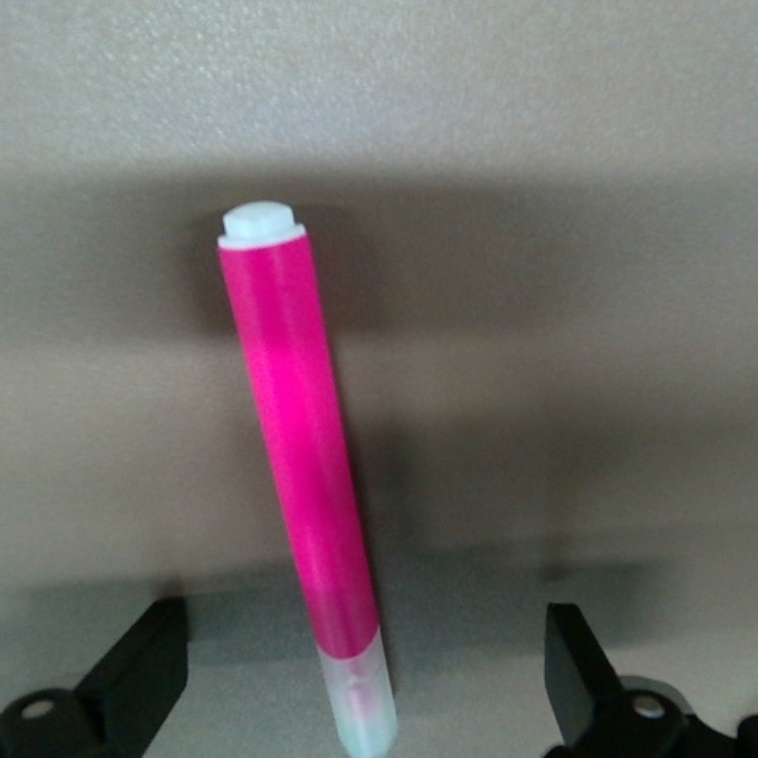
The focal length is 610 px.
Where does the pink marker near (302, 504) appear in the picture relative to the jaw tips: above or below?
above

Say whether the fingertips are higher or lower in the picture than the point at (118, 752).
higher

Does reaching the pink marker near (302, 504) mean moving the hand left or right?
left

